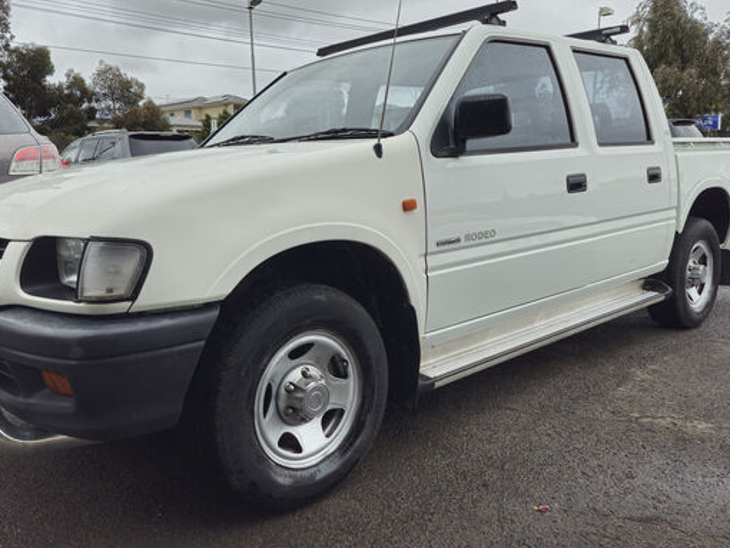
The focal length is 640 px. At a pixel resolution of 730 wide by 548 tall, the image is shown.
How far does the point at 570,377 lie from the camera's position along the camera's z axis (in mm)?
3710

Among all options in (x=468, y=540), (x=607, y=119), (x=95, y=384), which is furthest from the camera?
(x=607, y=119)

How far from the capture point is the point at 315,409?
2322 millimetres

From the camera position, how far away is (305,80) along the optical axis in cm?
340

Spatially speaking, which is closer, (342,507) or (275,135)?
(342,507)

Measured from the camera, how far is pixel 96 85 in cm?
4509

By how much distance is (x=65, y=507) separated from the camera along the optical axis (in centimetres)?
233

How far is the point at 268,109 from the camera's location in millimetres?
3387

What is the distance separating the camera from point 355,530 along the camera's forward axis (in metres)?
2.22

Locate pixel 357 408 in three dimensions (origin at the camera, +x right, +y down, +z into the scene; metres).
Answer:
(-0.03, 0.51, 2.46)

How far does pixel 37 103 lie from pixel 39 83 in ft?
4.10

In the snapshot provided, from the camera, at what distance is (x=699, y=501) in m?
2.44

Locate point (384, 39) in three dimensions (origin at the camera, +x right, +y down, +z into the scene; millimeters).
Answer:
(103, -1272, 3437)

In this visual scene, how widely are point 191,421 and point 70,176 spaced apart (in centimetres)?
99

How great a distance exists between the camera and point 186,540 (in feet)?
7.03

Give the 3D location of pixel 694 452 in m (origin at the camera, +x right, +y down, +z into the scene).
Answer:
(1.39, 0.75, 2.82)

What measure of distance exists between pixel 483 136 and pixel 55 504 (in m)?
2.16

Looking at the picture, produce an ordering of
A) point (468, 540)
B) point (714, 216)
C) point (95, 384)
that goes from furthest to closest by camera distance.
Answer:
point (714, 216), point (468, 540), point (95, 384)

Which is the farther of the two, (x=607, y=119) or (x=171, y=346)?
(x=607, y=119)

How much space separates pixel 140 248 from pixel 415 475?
1439 millimetres

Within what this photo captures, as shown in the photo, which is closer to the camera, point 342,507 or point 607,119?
point 342,507

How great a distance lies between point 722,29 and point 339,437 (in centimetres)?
2704

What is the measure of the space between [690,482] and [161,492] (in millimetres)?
2030
